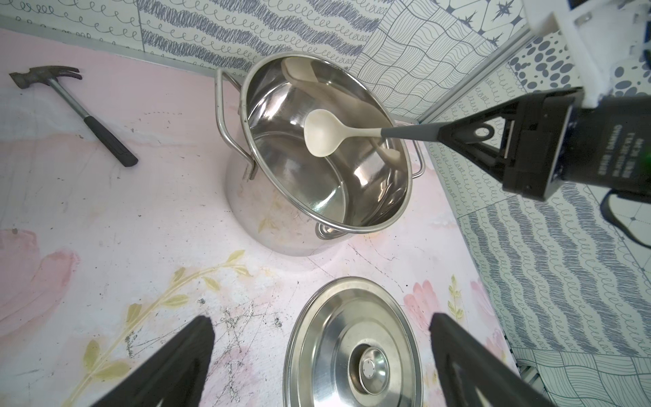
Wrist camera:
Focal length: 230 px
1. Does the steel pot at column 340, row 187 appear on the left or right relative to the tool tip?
right
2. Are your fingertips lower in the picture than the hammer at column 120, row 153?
yes
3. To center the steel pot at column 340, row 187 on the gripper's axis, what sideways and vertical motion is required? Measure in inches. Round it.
2 inches to the right / 5 inches down
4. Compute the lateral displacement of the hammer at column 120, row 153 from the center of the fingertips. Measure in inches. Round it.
11 inches to the left
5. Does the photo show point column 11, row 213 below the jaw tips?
no
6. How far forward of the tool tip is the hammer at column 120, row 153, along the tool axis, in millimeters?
244 millimeters
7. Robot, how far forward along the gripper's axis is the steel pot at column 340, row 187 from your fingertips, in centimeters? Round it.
39 centimeters
